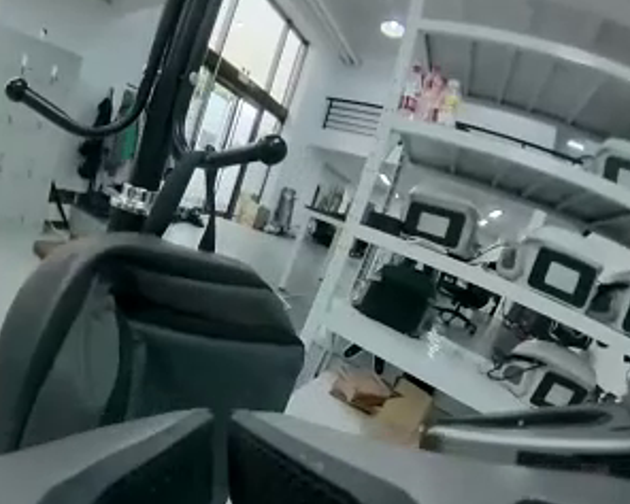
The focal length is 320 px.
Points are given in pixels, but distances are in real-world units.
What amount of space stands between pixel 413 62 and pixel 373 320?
41.63 inches

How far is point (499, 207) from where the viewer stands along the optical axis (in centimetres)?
155.9

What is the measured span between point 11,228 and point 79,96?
5.140 ft

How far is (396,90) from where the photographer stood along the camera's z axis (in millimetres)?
1158

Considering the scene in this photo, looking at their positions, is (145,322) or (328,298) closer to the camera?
(145,322)

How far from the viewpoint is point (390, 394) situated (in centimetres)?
124.7

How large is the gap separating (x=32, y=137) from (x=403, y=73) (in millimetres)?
2957

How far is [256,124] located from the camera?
5.693 m

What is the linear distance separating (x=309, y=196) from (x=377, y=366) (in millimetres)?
6000

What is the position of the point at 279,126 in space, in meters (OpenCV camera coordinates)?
(-0.620, -2.542, 6.297)

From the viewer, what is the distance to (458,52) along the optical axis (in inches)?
48.94

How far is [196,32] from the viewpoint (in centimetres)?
24.6

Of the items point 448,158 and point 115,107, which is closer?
point 448,158

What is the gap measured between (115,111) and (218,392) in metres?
3.809

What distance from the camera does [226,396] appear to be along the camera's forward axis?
233 millimetres

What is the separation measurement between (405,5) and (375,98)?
2.286 m

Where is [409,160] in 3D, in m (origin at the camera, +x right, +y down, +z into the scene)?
(0.497, -0.463, 1.681)

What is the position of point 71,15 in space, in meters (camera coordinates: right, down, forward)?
(-2.220, -2.456, 2.149)

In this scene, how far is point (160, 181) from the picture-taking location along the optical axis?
27.1cm

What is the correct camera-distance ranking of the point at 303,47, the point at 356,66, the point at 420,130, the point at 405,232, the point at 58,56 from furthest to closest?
the point at 356,66
the point at 303,47
the point at 58,56
the point at 405,232
the point at 420,130

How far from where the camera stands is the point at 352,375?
1592 mm

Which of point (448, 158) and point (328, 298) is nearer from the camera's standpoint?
point (328, 298)

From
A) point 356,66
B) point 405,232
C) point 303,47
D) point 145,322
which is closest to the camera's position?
point 145,322
